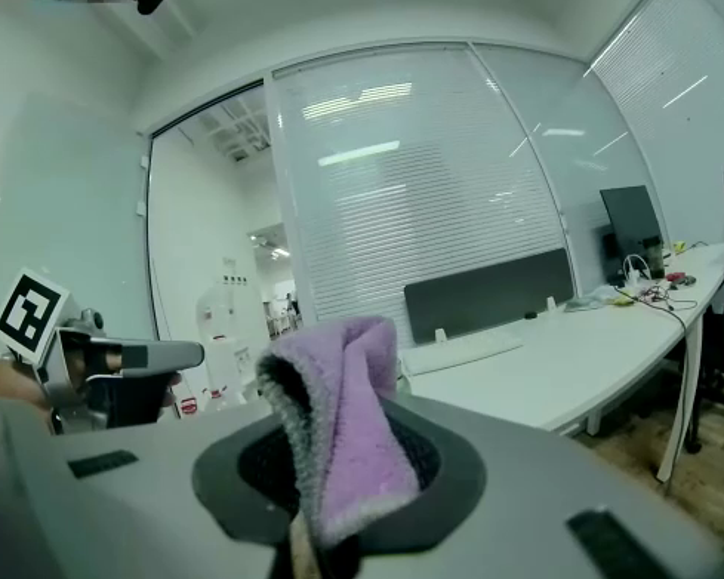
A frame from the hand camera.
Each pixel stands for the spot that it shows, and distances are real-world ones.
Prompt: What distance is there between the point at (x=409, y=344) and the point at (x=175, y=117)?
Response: Approximately 1963 millimetres

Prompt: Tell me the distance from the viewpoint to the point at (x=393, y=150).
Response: Approximately 921 millimetres

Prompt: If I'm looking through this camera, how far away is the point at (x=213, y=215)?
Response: Approximately 2140 millimetres

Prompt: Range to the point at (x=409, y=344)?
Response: Approximately 905 millimetres

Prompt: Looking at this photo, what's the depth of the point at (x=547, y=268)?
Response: Approximately 849 millimetres

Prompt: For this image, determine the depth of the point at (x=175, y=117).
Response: Approximately 955 millimetres

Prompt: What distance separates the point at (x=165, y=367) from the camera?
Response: Approximately 143 millimetres

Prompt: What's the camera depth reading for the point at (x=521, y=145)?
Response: Approximately 896 millimetres

